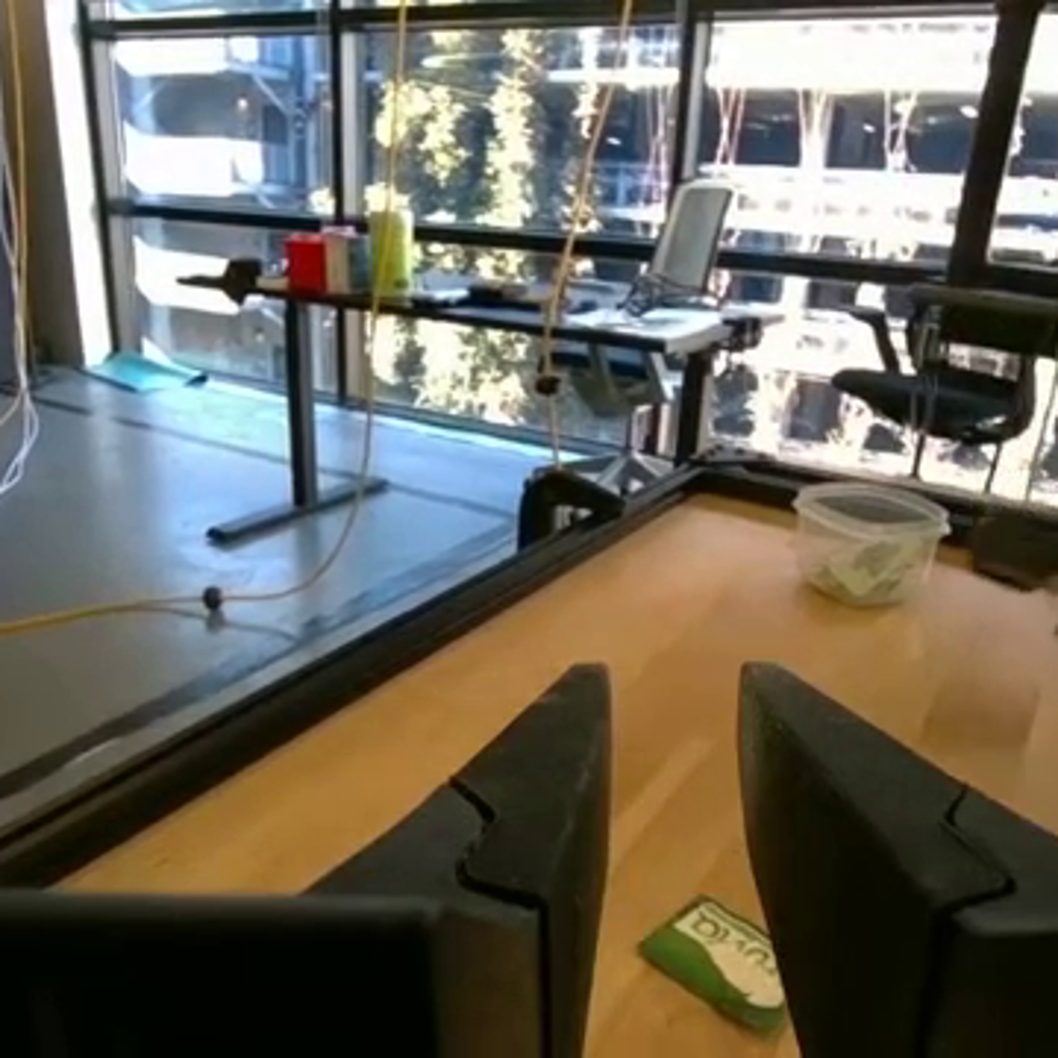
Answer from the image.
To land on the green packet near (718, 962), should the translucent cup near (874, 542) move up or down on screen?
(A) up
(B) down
B

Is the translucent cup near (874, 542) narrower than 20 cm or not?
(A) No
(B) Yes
B

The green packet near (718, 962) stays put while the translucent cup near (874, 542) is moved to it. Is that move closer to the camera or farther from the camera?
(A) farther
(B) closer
B

